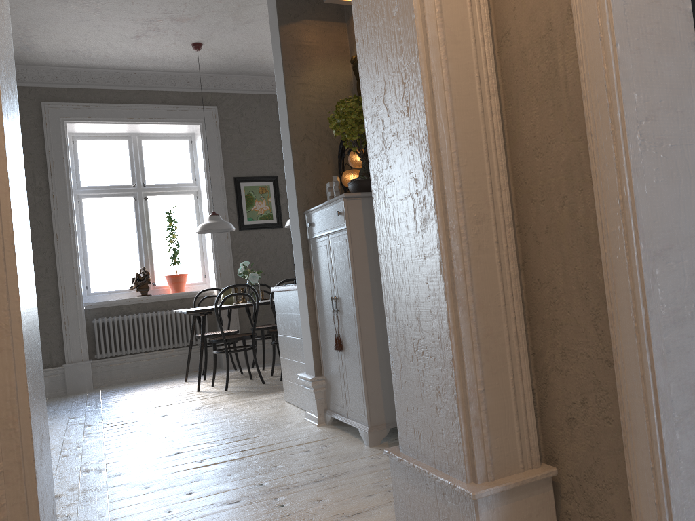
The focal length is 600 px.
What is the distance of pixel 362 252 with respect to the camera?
3104mm

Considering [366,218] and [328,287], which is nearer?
[366,218]

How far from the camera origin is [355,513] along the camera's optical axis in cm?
219

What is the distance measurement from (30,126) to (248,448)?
15.2ft

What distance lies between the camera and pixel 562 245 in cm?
149

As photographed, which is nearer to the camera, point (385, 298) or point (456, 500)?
point (456, 500)

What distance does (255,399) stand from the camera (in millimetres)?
4673

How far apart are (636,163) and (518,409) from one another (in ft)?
2.25

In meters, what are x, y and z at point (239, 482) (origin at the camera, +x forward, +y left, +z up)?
(2.69, 0.60, -0.99)

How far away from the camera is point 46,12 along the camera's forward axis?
495 centimetres

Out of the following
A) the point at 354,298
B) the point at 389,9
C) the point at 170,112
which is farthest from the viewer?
the point at 170,112

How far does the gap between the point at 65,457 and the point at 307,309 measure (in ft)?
5.34

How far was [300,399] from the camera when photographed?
4.12 meters

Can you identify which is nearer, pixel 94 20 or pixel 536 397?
pixel 536 397

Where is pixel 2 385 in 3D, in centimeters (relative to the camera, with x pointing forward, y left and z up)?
(109, 67, -23)

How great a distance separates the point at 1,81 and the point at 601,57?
122 centimetres

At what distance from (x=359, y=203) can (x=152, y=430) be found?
2149 mm

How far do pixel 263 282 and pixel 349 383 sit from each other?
390 cm

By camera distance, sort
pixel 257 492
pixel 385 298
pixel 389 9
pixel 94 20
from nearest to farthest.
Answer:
pixel 389 9, pixel 385 298, pixel 257 492, pixel 94 20

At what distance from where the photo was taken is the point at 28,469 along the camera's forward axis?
1.12m

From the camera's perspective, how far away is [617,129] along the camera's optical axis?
4.14 ft

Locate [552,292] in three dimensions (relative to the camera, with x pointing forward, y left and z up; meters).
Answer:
(1.54, -0.46, -0.08)

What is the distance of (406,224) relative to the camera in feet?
5.51
